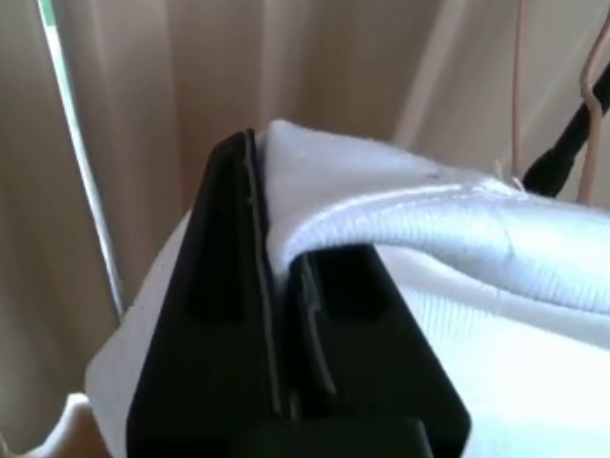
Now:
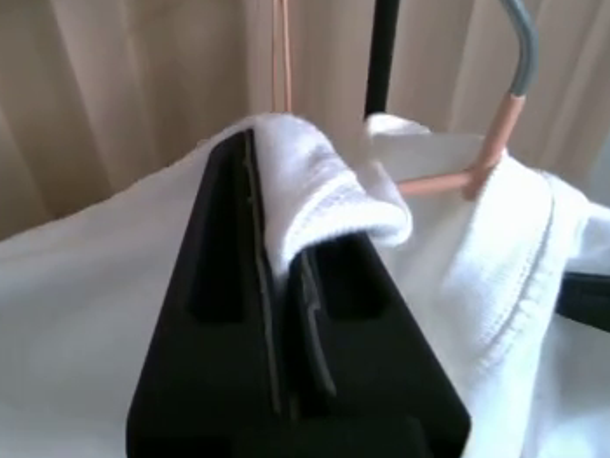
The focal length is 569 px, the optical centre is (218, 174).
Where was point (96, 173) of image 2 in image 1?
[251, 58]
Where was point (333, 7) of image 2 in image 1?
out of view
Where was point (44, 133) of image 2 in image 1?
out of view
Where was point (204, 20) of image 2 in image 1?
out of view
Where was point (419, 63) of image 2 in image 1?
out of view
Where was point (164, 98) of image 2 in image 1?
out of view
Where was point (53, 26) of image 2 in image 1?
out of view
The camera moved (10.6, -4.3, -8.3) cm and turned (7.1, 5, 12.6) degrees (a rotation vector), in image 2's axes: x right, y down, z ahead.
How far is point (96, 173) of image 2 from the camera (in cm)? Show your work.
Same point in image 1: (251, 58)
Lens distortion: small
With the camera's turn undone = (251, 58) rotated by (-7.1, -5, -12.6) degrees = (183, 131)
Shift in x = 183 − 96 = 87 px
Pixels from centre = 183 − 218 = -35 px
Depth = (focal length × move right − pixels from centre × move ahead) / shift = (569 × 10.6 − (-35) × (-8.3)) / 87 = (6031.4 − 290.5) / 87 = 5740.9 / 87 = 66.0 cm
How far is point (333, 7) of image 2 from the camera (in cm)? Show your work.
Same point in image 1: out of view, so can't triangulate
Depth ≈ 68.3 cm
